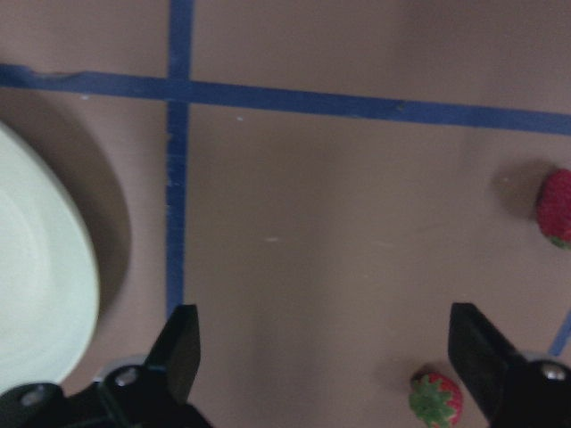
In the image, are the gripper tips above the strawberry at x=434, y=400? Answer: yes
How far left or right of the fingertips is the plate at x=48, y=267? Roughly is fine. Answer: 13 centimeters to the left
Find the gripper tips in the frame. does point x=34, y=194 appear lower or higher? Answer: higher
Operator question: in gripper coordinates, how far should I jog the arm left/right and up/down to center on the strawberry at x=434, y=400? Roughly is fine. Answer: 7 centimeters to the right, 9 centimeters down
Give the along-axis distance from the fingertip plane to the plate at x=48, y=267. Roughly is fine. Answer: 5 centimeters
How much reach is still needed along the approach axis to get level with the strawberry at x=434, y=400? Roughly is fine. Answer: 8 centimeters
